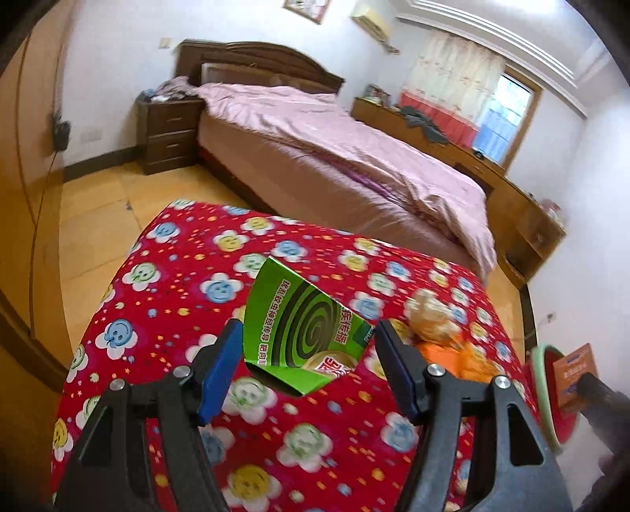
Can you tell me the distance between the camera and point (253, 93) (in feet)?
5.03

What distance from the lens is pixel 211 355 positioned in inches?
3.24

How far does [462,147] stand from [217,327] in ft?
11.45

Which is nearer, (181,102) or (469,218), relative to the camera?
(469,218)

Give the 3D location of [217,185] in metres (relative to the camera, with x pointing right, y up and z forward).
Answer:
(-0.607, 0.484, 1.429)

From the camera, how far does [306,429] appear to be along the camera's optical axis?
0.493ft

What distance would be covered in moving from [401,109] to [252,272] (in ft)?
11.57

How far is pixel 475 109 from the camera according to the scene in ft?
7.19

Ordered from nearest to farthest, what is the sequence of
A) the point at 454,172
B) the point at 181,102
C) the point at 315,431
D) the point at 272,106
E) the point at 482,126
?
the point at 315,431
the point at 181,102
the point at 272,106
the point at 454,172
the point at 482,126

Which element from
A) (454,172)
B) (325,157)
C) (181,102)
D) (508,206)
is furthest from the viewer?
(508,206)

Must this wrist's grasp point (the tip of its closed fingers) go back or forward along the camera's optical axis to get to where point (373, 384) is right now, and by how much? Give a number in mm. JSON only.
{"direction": "forward", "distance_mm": 65}

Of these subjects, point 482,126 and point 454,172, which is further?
point 482,126

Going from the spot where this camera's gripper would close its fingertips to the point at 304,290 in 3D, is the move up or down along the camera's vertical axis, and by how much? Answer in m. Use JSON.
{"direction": "up", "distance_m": 0.020}

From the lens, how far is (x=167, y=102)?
1.08 m

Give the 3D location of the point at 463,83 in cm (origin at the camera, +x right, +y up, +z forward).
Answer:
(203.9, 238.9, 211.8)

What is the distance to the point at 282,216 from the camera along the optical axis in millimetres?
1168

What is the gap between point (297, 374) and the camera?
10.1cm

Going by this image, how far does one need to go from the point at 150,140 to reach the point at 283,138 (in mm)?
934

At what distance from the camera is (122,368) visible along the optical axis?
0.13m

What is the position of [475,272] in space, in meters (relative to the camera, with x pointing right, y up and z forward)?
(0.575, -0.042, 0.710)

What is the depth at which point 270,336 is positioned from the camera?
10.9 centimetres

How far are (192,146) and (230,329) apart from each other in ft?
5.84

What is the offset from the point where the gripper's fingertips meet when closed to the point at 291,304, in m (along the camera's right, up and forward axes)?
(-0.009, 0.014, -0.016)

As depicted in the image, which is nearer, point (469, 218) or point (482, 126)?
point (469, 218)

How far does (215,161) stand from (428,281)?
1505 millimetres

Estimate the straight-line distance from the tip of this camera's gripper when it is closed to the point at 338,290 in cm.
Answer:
14.7

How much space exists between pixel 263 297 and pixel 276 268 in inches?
0.61
